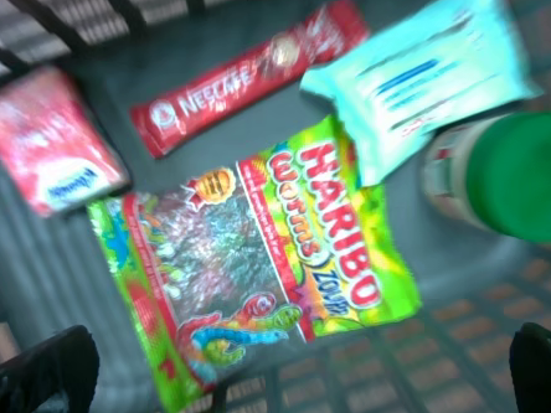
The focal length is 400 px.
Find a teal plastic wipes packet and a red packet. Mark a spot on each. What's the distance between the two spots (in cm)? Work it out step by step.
Teal plastic wipes packet: at (438, 68), depth ≈ 24.4 cm
Red packet: at (171, 118), depth ≈ 25.5 cm
Difference in the image plane ≈ 16.8 cm
Depth difference = 25.5 − 24.4 = 1.1 cm
Total distance = √(difference in the image plane² + depth difference²) = √(16.8² + 1.1²) = 16.8 cm
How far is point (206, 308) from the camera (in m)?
0.26
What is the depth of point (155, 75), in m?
0.26
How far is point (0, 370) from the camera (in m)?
0.07
